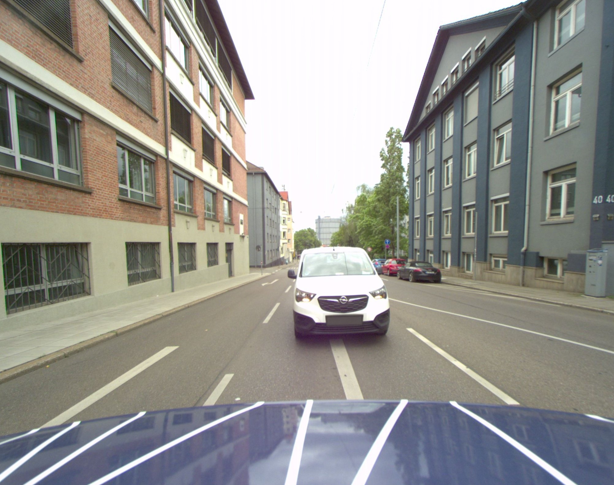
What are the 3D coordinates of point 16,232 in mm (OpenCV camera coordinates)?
(-6389, -191, 6248)

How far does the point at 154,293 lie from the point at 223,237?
972cm

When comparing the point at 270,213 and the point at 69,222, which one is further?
the point at 270,213

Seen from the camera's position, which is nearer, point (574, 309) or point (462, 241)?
point (574, 309)

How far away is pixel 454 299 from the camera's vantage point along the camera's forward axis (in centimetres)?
1073

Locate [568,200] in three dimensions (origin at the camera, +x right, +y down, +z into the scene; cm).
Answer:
(1258, -201, 1346)

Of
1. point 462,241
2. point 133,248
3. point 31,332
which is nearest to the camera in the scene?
point 31,332

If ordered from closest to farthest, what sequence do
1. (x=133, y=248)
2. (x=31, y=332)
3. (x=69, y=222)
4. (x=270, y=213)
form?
(x=31, y=332) < (x=69, y=222) < (x=133, y=248) < (x=270, y=213)

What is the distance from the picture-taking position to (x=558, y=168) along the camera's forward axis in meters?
11.9

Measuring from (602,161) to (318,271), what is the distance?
11.2 m

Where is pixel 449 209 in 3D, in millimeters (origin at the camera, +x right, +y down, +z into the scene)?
(10784, -2411, 21158)

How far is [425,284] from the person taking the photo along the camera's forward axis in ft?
55.4

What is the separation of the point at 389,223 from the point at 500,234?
25.2 metres

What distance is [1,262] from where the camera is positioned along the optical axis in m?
6.07

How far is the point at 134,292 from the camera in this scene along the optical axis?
10119 mm

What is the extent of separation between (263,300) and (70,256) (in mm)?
6238

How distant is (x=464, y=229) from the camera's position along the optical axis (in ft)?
63.0

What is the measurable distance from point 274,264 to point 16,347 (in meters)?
43.2

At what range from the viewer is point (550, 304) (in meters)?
9.38

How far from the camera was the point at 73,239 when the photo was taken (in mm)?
7730

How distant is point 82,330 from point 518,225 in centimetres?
1774

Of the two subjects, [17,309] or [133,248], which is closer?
[17,309]

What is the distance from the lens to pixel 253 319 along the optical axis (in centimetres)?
784
